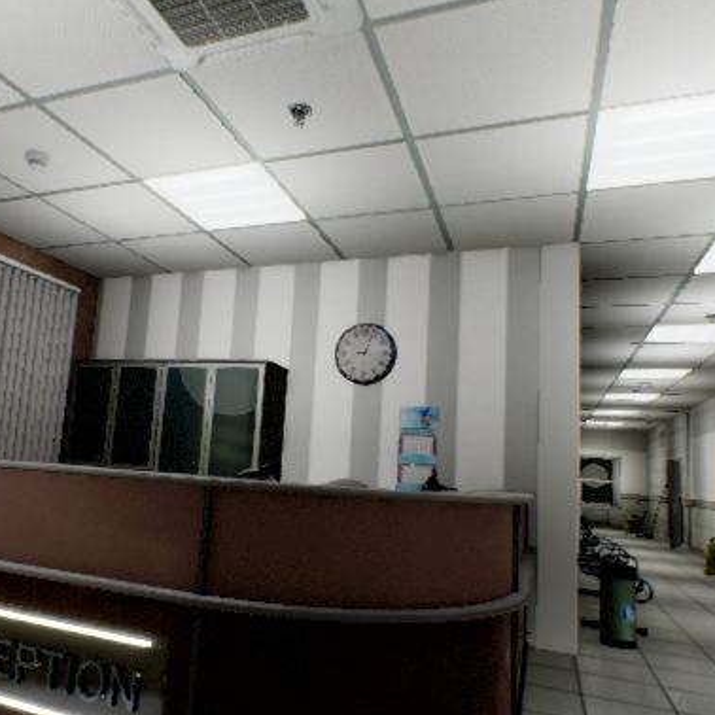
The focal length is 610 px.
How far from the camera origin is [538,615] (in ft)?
16.1

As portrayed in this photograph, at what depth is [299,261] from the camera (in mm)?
6029

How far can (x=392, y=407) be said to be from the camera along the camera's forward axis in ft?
18.3

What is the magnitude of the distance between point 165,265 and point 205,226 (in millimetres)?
1288

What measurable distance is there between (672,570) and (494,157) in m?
9.45

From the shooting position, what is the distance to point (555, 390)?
17.1 ft

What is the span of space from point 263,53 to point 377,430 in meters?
3.39

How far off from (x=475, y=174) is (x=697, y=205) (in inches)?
64.8

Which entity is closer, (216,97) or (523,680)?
(216,97)

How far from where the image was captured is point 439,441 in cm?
541

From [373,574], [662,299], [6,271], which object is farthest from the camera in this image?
[662,299]

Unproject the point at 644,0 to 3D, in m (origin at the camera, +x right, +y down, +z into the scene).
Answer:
(1.16, -1.48, 2.78)

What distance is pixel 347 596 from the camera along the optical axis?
215cm

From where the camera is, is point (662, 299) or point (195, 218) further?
point (662, 299)

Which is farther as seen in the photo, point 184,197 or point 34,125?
point 184,197

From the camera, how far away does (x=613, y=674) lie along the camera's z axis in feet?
14.3

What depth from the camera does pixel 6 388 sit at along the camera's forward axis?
5336mm

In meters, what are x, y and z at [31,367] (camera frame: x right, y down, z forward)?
(-3.22, 0.10, 5.57)

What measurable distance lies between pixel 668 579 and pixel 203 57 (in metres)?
9.78

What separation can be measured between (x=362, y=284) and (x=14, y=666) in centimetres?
435

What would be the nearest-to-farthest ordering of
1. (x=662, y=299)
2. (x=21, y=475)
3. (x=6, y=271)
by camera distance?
(x=21, y=475) → (x=6, y=271) → (x=662, y=299)

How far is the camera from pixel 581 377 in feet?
38.8

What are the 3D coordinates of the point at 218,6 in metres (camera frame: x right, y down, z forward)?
(-0.62, -1.53, 2.66)
